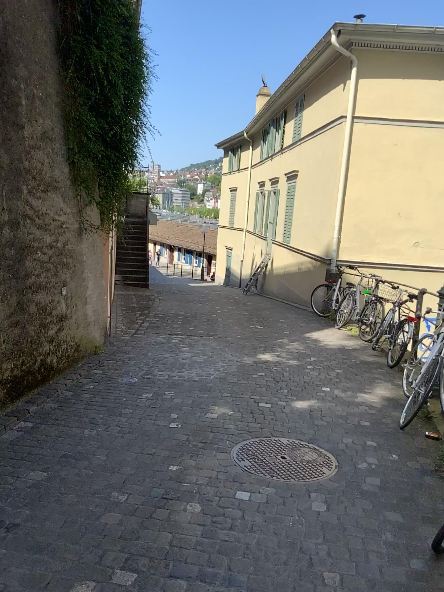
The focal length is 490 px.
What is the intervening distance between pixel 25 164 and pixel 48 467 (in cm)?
260

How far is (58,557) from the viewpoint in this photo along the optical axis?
2156mm

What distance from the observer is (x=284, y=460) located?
10.7 feet

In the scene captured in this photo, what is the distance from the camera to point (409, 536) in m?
2.44

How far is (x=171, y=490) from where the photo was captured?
2775 millimetres

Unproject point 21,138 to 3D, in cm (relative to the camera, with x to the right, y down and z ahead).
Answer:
(-170, -130, 412)

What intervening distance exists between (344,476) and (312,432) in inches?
28.3

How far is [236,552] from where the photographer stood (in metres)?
2.24

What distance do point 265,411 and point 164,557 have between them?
2.15 meters

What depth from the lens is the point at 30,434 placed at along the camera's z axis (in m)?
3.45

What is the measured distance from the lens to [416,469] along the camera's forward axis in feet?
10.5

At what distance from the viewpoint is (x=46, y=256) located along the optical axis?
4684 mm

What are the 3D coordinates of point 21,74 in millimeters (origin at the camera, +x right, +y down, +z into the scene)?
(-1735, -1890, 4219)

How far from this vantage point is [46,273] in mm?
4680

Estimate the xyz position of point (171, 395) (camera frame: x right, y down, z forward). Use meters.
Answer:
(-0.47, 0.93, 4.50)

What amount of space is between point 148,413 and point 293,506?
1657 mm

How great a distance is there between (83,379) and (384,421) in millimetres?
2824

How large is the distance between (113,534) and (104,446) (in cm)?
103
